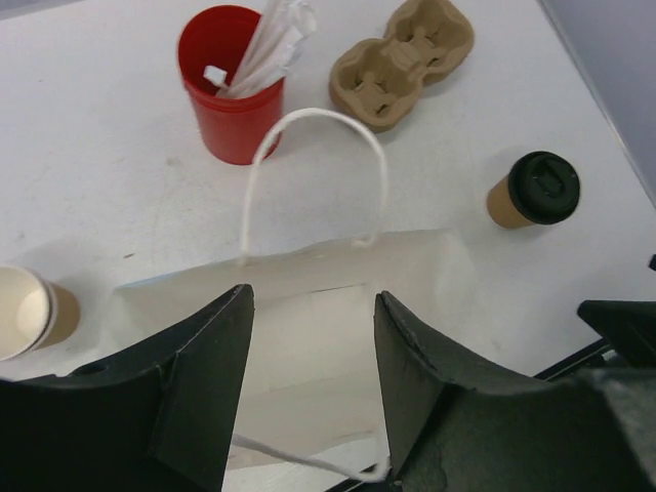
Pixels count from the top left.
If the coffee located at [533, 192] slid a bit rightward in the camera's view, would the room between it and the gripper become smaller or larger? larger
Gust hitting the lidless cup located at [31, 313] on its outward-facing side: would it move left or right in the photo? right
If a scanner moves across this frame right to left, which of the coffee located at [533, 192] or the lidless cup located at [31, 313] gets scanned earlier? the coffee
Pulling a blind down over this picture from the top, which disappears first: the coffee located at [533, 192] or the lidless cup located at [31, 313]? the coffee
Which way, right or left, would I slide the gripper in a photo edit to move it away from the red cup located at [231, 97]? right
